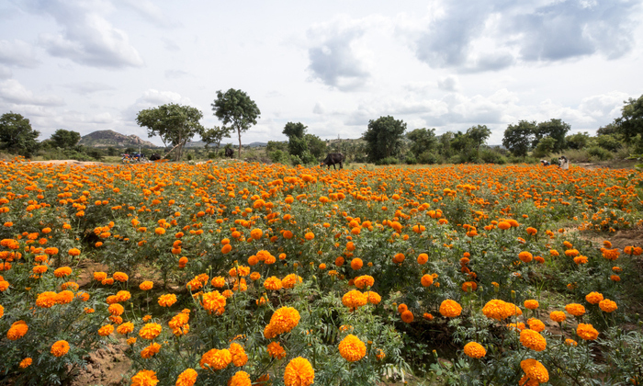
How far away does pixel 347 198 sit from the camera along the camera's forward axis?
5.42 metres

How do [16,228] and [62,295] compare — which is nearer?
[62,295]

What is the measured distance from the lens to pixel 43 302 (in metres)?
1.76

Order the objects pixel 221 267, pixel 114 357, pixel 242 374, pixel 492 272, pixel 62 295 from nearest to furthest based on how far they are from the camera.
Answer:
pixel 242 374 < pixel 62 295 < pixel 114 357 < pixel 492 272 < pixel 221 267

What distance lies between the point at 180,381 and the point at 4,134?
48.1m

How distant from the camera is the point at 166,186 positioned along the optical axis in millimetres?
5527

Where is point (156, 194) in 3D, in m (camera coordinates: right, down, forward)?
(-3.17, 0.03, 4.90)

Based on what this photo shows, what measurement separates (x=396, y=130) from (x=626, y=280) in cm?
3797

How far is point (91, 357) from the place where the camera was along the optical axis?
92.7 inches

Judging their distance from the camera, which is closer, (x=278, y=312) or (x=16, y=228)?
(x=278, y=312)

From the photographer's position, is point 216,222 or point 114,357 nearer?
point 114,357

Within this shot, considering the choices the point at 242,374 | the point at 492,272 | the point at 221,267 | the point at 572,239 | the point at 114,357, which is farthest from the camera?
the point at 572,239

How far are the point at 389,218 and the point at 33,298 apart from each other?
14.2 feet

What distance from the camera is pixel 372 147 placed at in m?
41.5

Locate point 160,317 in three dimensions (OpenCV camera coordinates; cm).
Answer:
(-197, 152, 311)

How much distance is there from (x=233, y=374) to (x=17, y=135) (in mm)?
48020

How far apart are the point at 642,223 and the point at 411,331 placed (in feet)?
17.5

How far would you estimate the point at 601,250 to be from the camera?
12.0 feet

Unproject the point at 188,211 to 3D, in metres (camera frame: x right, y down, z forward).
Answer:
(-2.35, 0.33, 4.52)

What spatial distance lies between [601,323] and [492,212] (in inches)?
122

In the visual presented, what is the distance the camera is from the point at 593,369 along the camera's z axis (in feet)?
5.97

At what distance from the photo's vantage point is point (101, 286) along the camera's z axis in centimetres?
373

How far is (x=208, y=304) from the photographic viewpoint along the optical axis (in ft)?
5.53
